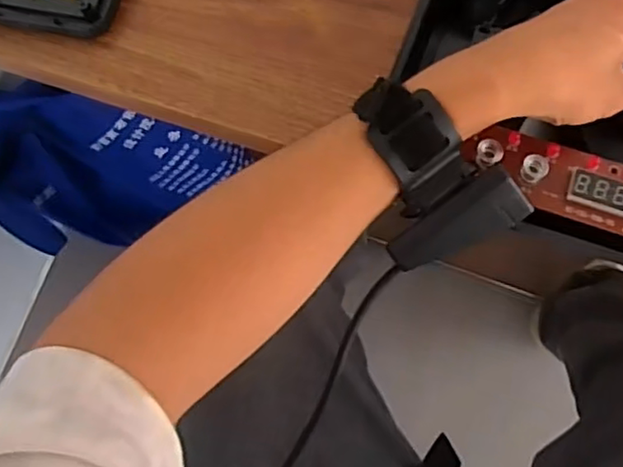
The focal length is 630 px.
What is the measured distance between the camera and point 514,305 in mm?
1067

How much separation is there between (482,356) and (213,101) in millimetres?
755

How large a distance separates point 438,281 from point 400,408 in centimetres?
21.2

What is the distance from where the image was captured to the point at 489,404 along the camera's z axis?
1002mm

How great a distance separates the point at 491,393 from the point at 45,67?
819 millimetres

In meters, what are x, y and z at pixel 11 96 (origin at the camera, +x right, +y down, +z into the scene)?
(-0.408, -0.191, 0.875)

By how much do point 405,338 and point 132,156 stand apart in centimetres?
50.3

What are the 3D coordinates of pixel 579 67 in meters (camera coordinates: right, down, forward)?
(0.130, -0.080, 0.286)

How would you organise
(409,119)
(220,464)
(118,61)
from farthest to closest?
(220,464) > (118,61) > (409,119)

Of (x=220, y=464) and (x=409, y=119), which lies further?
(x=220, y=464)

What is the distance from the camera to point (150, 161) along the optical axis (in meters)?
0.96

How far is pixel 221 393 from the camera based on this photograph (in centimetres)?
56.8

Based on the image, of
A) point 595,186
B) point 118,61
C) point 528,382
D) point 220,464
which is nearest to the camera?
point 595,186

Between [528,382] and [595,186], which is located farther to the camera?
[528,382]

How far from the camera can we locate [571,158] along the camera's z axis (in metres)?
0.34

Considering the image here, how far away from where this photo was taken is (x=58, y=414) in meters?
0.26

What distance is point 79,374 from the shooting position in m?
0.27

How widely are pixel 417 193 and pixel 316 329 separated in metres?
0.31

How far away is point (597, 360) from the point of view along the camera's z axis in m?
0.68

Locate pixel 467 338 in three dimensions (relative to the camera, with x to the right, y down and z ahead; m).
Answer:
(0.256, 0.164, 1.035)

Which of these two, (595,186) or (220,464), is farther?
(220,464)

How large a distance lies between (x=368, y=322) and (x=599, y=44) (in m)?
0.74

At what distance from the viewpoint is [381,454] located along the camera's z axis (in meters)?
0.56
